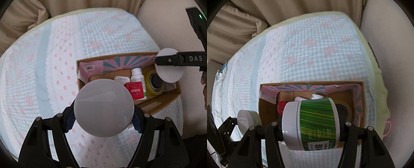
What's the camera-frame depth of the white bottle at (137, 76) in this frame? Estimated at 24.7 cm.
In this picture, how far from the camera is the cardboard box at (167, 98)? 19.4 cm from the camera.
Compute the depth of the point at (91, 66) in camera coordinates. 21.6 cm from the camera.
